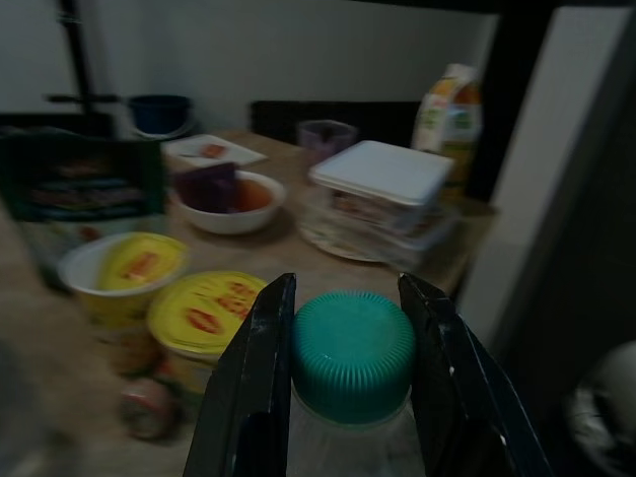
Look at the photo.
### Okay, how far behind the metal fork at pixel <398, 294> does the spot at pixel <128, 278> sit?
I don't see any metal fork in this image.

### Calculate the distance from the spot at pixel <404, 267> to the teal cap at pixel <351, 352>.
That's roughly 44.8 centimetres.

